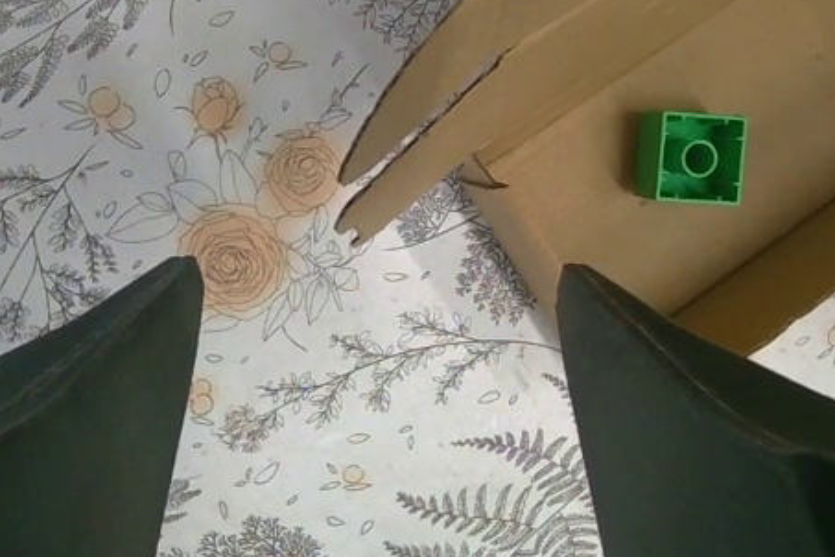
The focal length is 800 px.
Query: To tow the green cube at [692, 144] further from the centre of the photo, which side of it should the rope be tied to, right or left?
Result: Right.
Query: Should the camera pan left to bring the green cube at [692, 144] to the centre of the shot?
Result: No.
